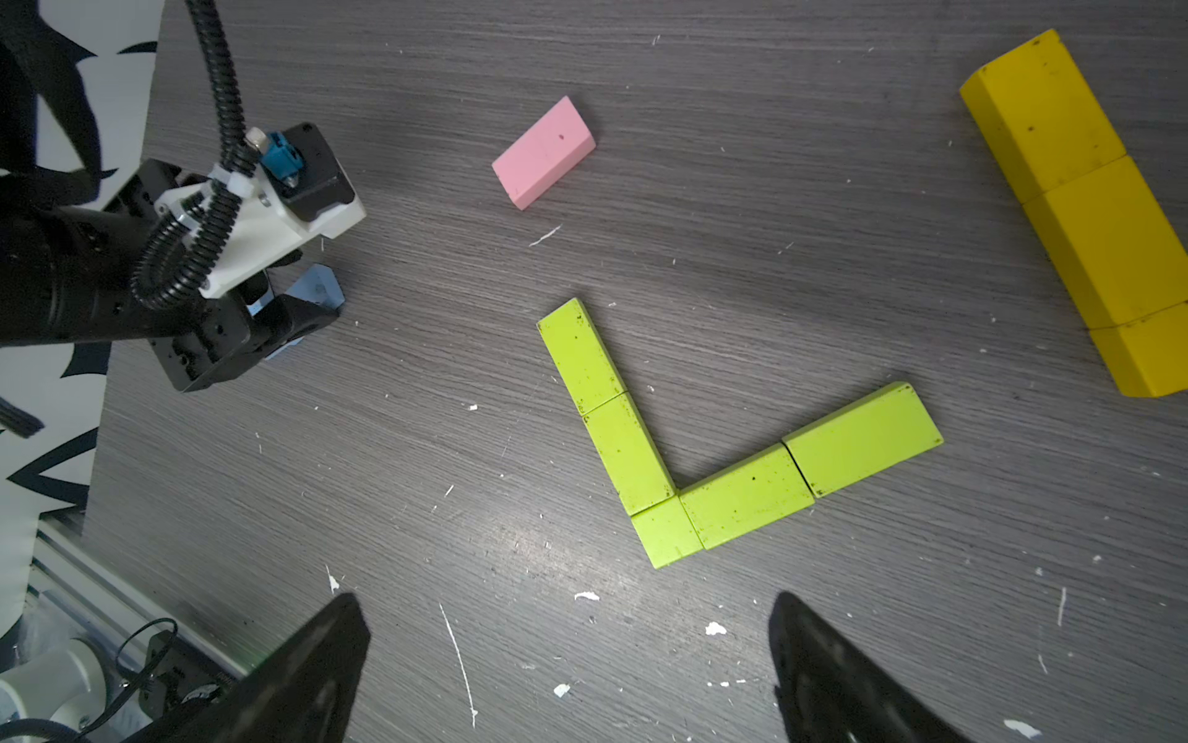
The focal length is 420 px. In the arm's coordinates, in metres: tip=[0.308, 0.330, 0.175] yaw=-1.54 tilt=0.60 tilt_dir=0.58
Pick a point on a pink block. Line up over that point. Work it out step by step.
Pink block: at (554, 145)
Spot straight below the gripper: (666, 483)
Offset right in the image ≈ -0.064 m
Offset up in the image ≈ 0.185 m
Image right, in the arm's axes = (cos(yaw), sin(yaw)) = (cos(-1.54), sin(-1.54)) = (0.031, -1.000)
Image up, in the arm's axes = (-sin(yaw), cos(yaw)) = (1.000, 0.031)
Move = offset right * image right + offset up * image up = -0.064 * (0.031, -1.000) + 0.185 * (1.000, 0.031) = (0.183, 0.070) m
Goal = tip + move = (0.308, 0.330) + (0.183, 0.070) = (0.491, 0.400) m
Distance to move = sqrt(0.183^2 + 0.070^2) = 0.196 m
Lined up already (within 0.02 m)? 0.196 >= 0.02, so no
